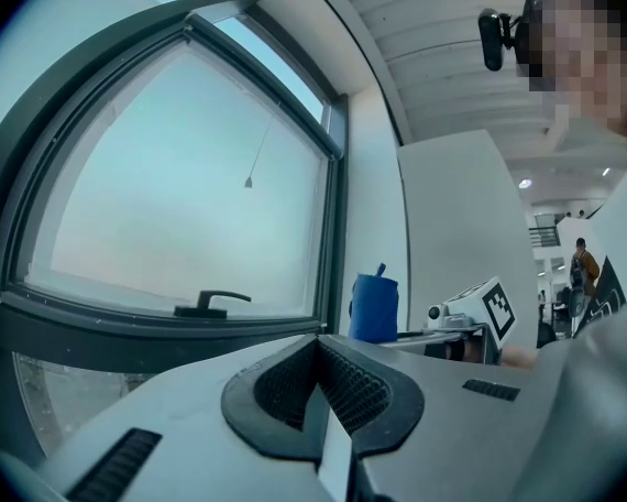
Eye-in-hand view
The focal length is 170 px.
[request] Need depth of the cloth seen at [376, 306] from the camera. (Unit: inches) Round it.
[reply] 5 in
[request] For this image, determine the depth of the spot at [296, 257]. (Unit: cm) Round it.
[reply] 60 cm
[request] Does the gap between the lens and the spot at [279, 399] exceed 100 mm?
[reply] No
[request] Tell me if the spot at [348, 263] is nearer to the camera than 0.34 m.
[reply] No
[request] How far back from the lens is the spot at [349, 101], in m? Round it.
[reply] 0.98 m
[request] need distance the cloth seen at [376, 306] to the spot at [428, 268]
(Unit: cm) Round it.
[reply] 49 cm
